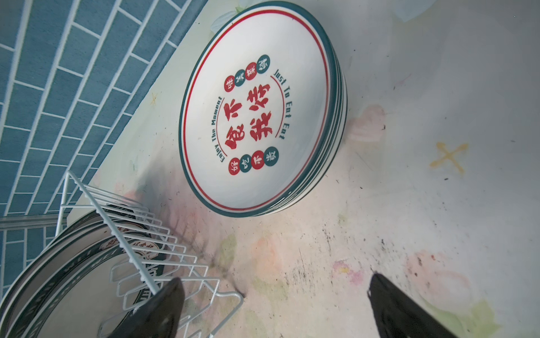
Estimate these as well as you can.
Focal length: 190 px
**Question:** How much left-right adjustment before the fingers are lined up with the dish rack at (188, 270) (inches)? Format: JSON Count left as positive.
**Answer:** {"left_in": 5.3}

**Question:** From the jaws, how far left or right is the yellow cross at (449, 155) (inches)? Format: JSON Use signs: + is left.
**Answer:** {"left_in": -5.4}

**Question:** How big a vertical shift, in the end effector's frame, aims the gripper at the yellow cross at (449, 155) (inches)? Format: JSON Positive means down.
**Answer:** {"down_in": -1.4}

